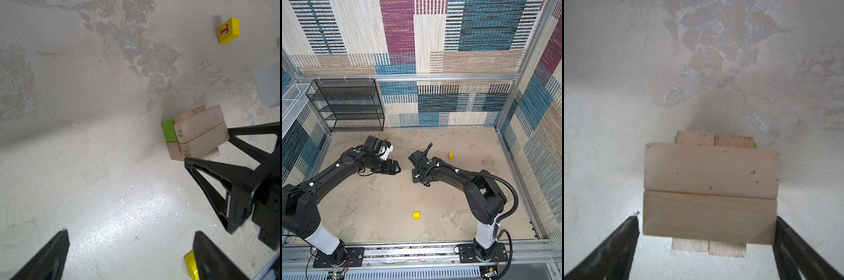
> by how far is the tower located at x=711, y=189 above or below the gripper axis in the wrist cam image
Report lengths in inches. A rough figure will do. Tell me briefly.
Approximately 1 in up.
